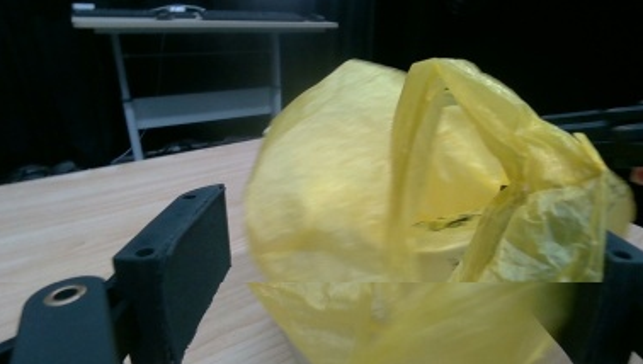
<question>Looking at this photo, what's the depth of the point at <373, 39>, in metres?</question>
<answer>1.447 metres.</answer>
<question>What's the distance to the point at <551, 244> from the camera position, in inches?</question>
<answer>2.8 inches.</answer>
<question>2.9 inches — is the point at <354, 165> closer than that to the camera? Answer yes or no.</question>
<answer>No.</answer>
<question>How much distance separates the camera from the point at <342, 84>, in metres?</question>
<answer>0.199 metres.</answer>
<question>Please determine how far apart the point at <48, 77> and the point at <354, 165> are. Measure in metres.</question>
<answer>1.973 metres.</answer>
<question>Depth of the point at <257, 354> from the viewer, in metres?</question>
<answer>0.253 metres.</answer>
